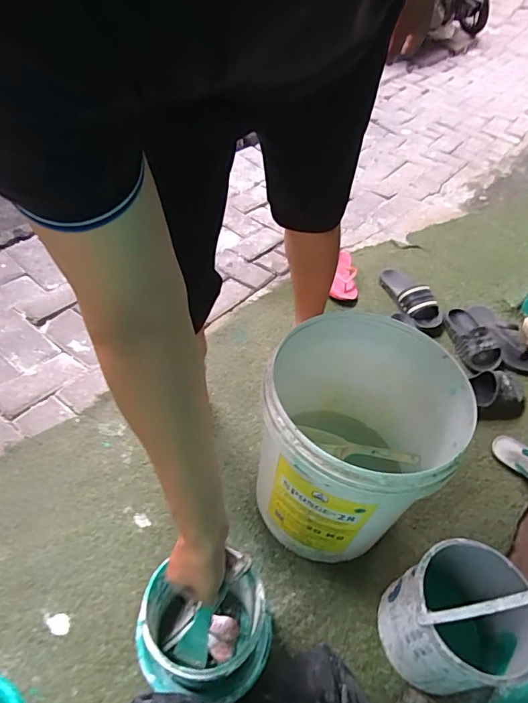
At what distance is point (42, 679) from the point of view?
69.3 centimetres

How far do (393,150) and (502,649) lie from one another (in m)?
2.349

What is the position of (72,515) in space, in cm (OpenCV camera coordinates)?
(-36.2, 31.0, 86.7)

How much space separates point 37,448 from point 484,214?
6.569ft

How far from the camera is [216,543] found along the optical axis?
0.493 metres

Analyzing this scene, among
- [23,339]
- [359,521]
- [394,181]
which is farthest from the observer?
[394,181]

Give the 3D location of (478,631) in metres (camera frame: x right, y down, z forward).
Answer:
(0.370, 0.482, 0.789)

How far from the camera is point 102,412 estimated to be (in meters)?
1.036

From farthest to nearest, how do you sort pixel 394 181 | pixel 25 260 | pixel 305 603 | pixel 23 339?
pixel 394 181 > pixel 25 260 > pixel 23 339 > pixel 305 603

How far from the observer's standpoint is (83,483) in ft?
2.986

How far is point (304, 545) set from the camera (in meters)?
0.802

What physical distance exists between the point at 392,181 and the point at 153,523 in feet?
6.264

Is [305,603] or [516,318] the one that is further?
[516,318]

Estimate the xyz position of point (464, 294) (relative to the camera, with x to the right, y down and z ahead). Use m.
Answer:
(0.649, -0.184, 1.486)

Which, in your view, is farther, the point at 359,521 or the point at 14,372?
the point at 14,372

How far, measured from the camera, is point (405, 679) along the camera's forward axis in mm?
746

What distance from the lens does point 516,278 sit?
5.304 ft

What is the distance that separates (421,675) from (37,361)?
40.40 inches

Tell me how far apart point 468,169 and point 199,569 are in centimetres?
246.1

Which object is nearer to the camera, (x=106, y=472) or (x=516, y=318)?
(x=106, y=472)

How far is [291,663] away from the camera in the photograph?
29.27 inches

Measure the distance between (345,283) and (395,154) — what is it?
1377mm

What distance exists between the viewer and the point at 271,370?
678 mm
